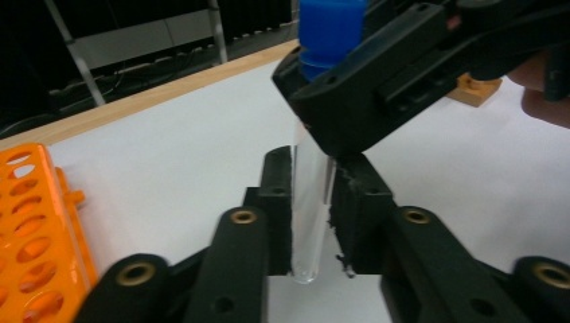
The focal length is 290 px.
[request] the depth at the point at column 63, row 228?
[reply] 18.5 cm.
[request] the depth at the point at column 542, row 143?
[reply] 30.7 cm.
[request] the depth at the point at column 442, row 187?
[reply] 26.4 cm.
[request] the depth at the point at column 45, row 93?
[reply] 132.2 cm.
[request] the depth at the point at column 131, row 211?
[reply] 25.4 cm.
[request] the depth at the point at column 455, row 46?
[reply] 7.0 cm.
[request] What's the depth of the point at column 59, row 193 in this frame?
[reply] 21.4 cm.
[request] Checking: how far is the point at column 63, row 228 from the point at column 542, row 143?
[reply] 43.6 cm.
